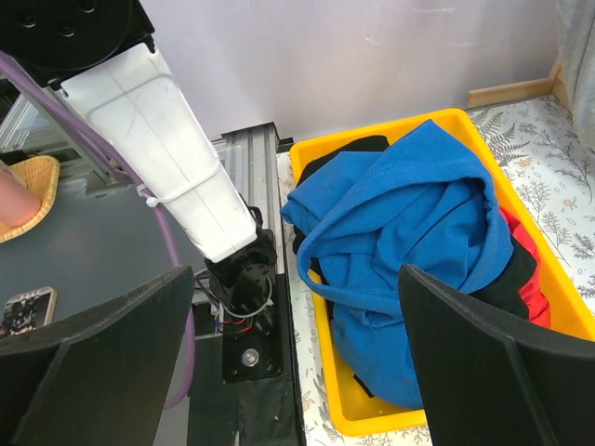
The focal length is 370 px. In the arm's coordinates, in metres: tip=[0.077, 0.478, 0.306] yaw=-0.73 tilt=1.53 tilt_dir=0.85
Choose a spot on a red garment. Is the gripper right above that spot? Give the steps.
Red garment: pixel (530, 292)
Spot straight below the gripper: (343, 400)
Gap right in the picture ≈ 0.185 m
Gap up in the picture ≈ 0.088 m
Picture right, in the arm's axes = (cos(yaw), sin(yaw)) = (cos(-0.73), sin(-0.73)) = (0.745, -0.667)
Picture up, in the arm's axes = (-sin(yaw), cos(yaw)) = (0.667, 0.745)
Move = gap right × picture right + gap up × picture up = 0.185 × (0.745, -0.667) + 0.088 × (0.667, 0.745) = (0.197, -0.058) m
Goal = tip + move = (0.077, 0.478) + (0.197, -0.058) = (0.274, 0.420) m
Distance to move = √(0.197² + (-0.058)²) = 0.205 m
Lined up (within 0.02 m)? 0.205 ≥ 0.02, so no
